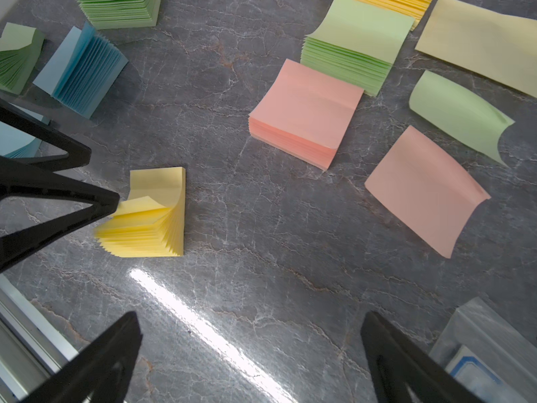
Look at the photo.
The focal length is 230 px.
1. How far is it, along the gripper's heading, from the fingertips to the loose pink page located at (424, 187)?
around 106 mm
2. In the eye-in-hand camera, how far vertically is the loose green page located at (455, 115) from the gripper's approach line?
up by 59 mm
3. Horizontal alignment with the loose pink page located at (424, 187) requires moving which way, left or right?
right
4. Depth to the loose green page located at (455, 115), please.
around 194 mm
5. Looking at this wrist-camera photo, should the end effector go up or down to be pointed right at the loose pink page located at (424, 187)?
up
